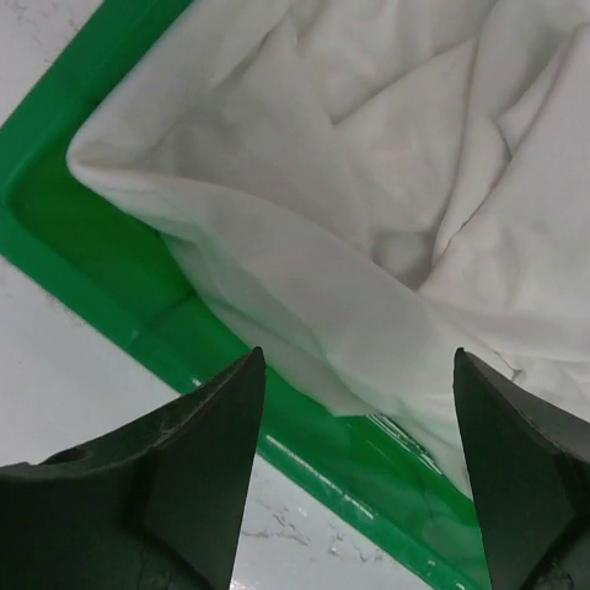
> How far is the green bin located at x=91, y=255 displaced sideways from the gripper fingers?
Close to 3.2 inches to the left.
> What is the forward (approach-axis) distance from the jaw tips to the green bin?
Looks like 1.0 inches.
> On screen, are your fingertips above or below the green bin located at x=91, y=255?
The fingertips appear below the green bin located at x=91, y=255 in the image.
